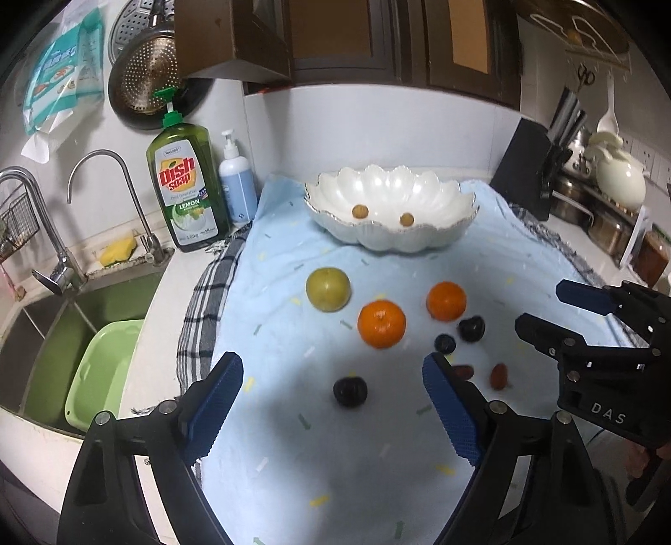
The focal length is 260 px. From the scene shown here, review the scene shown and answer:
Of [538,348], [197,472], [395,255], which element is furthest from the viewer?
[395,255]

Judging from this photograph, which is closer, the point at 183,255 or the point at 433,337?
the point at 433,337

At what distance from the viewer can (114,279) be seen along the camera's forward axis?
1.323 feet

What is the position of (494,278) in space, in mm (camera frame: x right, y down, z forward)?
(224, -9, 307)

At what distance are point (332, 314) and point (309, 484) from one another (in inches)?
6.87

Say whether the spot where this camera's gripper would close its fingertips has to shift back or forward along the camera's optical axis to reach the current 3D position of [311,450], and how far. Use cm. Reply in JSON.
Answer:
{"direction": "forward", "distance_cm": 3.7}

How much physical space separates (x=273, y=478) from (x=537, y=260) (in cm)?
46.7

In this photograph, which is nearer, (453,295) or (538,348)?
(538,348)

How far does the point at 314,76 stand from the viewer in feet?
1.510

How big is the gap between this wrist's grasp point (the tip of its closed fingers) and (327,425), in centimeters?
9.4

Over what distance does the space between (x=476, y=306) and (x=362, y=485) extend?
0.230 metres

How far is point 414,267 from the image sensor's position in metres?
0.333

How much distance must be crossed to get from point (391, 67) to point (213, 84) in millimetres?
436

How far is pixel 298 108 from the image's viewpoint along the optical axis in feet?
1.306

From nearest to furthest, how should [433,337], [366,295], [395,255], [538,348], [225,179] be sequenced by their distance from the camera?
[538,348]
[433,337]
[366,295]
[395,255]
[225,179]

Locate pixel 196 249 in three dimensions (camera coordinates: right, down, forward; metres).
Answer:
(-0.245, -0.064, 0.416)

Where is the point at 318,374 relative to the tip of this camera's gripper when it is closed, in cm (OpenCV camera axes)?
(-1.3, 4.5, 9.2)

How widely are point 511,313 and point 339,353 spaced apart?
0.212m

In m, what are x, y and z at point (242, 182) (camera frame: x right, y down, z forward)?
(-0.157, -0.178, 0.403)

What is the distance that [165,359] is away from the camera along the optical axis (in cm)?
23.7

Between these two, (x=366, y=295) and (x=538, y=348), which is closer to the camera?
(x=538, y=348)

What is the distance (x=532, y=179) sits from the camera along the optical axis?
15.78 inches

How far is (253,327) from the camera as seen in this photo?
0.266 meters

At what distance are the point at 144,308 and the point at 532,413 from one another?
0.656m

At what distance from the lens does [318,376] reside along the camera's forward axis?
221 mm

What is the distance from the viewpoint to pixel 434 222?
0.415 meters

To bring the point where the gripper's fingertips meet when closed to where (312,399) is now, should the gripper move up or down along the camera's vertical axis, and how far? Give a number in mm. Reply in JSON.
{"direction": "down", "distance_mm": 62}
